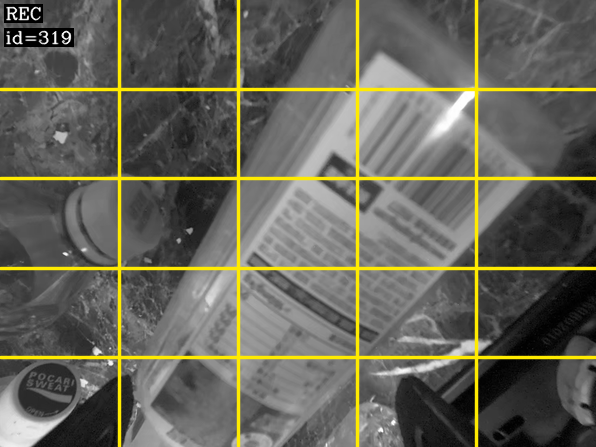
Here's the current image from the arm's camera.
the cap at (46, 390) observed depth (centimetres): 11.1
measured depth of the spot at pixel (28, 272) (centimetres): 8.7
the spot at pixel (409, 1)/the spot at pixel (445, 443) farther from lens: spot at pixel (409, 1)
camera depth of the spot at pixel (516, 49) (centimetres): 11.8
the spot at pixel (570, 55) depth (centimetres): 11.8
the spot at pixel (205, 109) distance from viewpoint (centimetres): 12.2
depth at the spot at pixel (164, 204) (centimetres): 13.0
